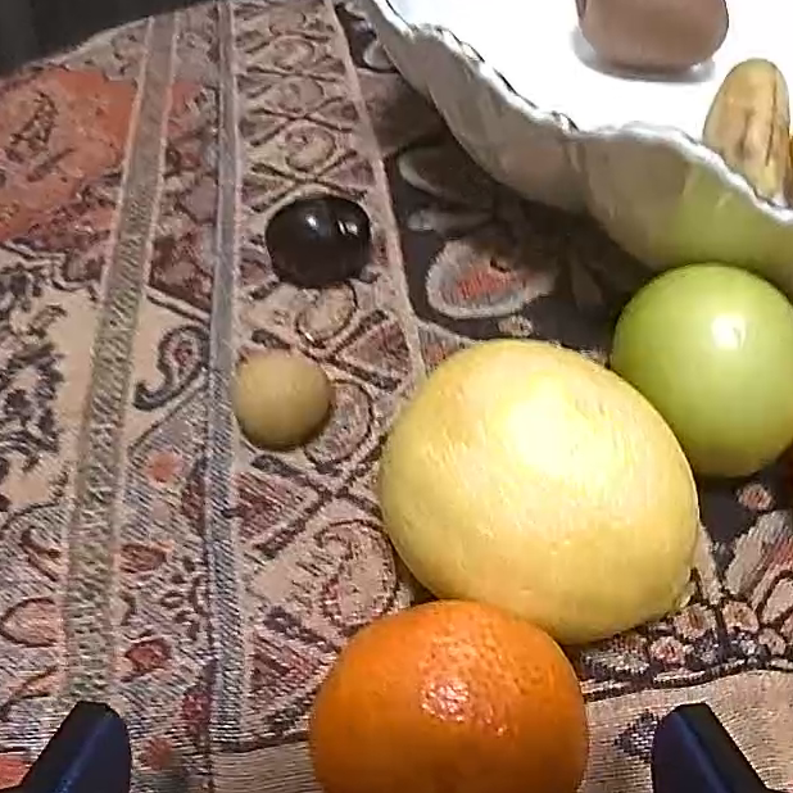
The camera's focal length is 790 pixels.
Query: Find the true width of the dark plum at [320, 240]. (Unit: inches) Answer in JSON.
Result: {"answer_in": 1.2}
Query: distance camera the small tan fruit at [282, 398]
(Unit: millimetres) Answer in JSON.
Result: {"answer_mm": 179}
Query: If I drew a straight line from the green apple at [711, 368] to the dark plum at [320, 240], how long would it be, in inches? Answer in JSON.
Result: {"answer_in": 4.4}
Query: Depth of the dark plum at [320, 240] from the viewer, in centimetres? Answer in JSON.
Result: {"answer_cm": 20.8}
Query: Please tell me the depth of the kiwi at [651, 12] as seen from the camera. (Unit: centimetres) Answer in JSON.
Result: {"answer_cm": 24.1}
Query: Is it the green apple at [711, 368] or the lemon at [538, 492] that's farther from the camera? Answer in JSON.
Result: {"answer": "green apple"}
